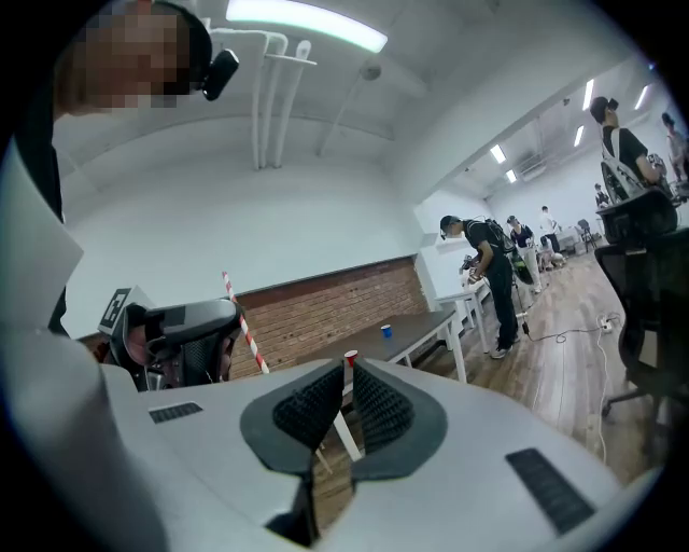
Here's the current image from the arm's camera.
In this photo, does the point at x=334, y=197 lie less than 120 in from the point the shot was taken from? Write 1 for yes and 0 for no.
1
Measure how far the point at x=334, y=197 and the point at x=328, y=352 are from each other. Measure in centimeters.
around 175.3 cm
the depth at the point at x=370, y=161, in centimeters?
around 246.3 cm
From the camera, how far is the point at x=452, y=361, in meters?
around 1.721 m
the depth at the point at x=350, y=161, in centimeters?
around 225.0 cm
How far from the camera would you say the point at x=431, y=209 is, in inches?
around 107.2 in
